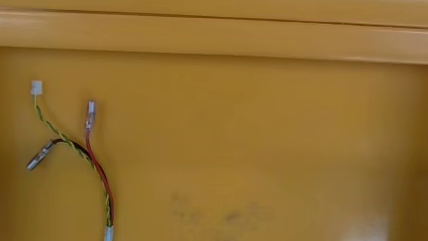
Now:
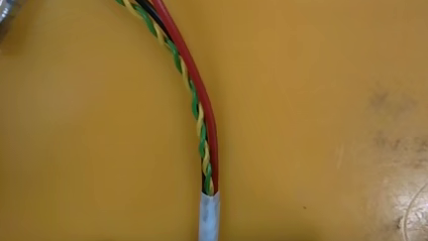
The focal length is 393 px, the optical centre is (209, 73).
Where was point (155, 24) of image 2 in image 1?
[93, 165]
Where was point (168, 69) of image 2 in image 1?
[97, 179]
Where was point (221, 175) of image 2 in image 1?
[114, 219]
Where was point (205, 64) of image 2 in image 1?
[111, 179]
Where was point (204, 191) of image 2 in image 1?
[106, 225]
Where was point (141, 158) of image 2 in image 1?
[84, 210]
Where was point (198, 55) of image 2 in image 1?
[109, 176]
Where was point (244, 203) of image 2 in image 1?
[122, 231]
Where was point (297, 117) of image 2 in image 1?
[144, 201]
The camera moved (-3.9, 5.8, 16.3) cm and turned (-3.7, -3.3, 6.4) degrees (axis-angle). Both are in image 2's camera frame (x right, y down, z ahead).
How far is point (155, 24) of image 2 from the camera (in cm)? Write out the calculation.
Same point in image 1: (93, 165)
Lens distortion: small
Corrected for the turn = (93, 165) rotated by (3.7, 3.3, -6.4) degrees = (128, 148)
Shift in y = 148 − 24 = 124 px
Pixels from centre = 148 − 73 = 75 px
Depth = (focal length × move down − pixels from centre × move ahead) ÷ shift = (393 × 5.8 − 75 × 16.3) ÷ 124 = (2279.4 − 1222.5) ÷ 124 = 1056.9 ÷ 124 = 8.5 cm
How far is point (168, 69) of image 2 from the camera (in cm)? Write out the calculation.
Same point in image 1: (97, 179)
Lens distortion: small
Corrected for the turn = (97, 179) rotated by (3.7, 3.3, -6.4) degrees = (133, 161)
Shift in y = 161 − 69 = 92 px
Pixels from centre = 161 − 73 = 88 px
Depth = (focal length × move down − pixels from centre × move ahead) ÷ shift = (393 × 5.8 − 88 × 16.3) ÷ 92 = (2279.4 − 1434.4) ÷ 92 = 845 ÷ 92 = 9.2 cm
